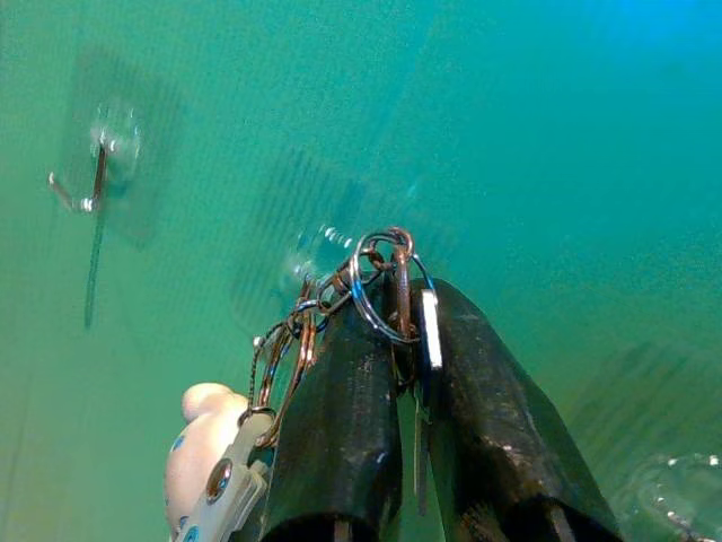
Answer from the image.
### Tell me how far into the scene the keys at (384,296) sits, measured from the camera. Tell me briefly.
The camera is 90 millimetres from the keys at (384,296).

### checking depth order, the spot at pixel (105,233) or the spot at pixel (283,340) nearer the camera? Tell me briefly.
Looks like the spot at pixel (283,340).

### Tell me if the spot at pixel (582,260) is nearer to the camera than 200 millimetres. Reply YES or NO.
YES

